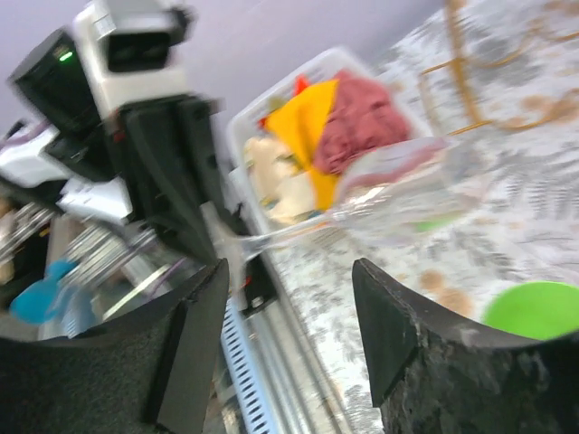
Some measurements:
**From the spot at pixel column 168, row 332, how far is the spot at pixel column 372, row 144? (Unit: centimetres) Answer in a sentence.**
My estimate is 45.6cm.

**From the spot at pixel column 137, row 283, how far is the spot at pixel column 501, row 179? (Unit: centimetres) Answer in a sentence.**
My estimate is 71.4cm.

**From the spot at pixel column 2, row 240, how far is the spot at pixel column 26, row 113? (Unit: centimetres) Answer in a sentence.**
My estimate is 76.3cm.

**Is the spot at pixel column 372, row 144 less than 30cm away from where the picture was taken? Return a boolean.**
false

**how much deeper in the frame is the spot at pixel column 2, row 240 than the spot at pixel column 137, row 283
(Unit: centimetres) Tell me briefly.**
38.4cm.

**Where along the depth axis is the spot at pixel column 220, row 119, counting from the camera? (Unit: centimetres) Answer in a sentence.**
The depth is 76.4cm.

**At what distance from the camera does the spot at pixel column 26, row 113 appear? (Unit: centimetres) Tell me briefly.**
62.0cm from the camera.

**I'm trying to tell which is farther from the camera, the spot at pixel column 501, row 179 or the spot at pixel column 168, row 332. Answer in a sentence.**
That's the spot at pixel column 501, row 179.

